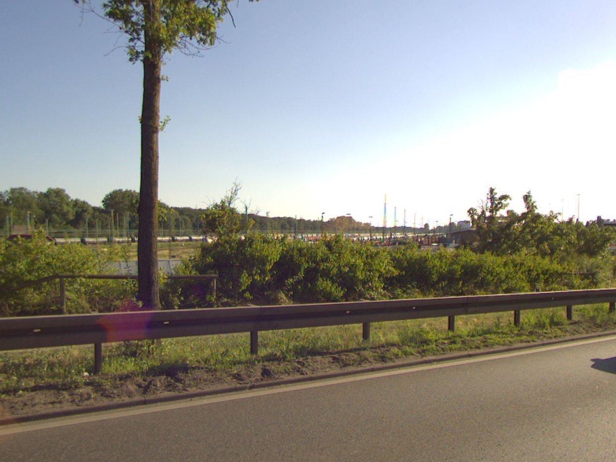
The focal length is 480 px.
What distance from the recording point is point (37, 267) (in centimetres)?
835

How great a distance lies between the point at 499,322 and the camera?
31.1 feet

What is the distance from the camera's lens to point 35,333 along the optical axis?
448 centimetres

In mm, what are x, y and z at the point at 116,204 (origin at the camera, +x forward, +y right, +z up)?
(5893, -2405, 325)

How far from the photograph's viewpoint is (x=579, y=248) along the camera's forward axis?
22751 millimetres

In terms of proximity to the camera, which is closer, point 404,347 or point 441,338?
point 404,347

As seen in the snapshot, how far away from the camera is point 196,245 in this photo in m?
17.8

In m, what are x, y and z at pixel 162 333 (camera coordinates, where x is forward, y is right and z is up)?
(5.18, -1.61, -1.09)

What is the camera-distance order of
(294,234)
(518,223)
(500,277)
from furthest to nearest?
(518,223) → (500,277) → (294,234)

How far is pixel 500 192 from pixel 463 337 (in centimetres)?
1530

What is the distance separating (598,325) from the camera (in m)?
10.4

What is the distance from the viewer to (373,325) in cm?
887

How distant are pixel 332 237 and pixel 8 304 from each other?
7844 mm

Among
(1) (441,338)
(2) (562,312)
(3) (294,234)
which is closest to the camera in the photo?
(1) (441,338)

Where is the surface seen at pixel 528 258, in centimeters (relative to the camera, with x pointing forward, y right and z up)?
(1875, 814, -100)

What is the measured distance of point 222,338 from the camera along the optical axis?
6.97 metres

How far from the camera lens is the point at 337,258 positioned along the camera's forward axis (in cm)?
1219

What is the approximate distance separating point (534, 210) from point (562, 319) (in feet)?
41.8

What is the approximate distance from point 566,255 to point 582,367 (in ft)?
52.1

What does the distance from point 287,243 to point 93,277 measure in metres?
4.88

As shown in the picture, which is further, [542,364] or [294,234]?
[294,234]

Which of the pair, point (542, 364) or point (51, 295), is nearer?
point (542, 364)

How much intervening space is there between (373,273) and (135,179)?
8.46 meters
